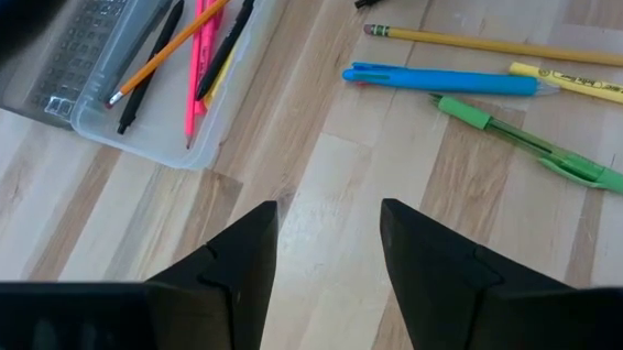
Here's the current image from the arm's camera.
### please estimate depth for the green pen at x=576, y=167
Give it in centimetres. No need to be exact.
around 22 cm

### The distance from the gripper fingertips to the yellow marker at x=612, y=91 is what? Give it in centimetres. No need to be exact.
around 23 cm

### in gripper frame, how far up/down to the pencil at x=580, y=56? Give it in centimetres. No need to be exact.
up 4 cm

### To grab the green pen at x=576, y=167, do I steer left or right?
right

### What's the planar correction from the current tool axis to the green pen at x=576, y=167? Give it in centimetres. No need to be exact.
right 16 cm; down 3 cm

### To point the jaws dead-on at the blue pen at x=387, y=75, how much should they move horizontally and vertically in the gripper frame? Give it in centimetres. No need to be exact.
right 6 cm; up 2 cm

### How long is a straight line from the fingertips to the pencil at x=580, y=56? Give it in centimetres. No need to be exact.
around 24 cm

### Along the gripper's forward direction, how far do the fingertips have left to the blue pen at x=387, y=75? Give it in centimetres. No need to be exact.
around 18 cm

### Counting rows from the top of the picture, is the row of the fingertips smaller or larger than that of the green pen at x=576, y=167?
larger

